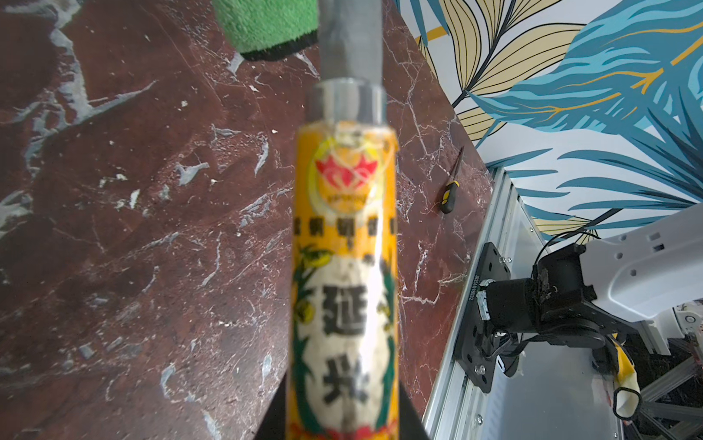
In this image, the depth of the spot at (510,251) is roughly 546 mm.
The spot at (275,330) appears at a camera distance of 225 mm.
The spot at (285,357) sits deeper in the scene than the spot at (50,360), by 83 mm.
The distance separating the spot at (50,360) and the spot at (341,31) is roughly 199 mm.
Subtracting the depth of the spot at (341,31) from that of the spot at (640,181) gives 471 mm.
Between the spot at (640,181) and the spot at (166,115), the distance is 717 mm.
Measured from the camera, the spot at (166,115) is 203 mm away.
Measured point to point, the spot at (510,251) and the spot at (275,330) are 472 mm apart.
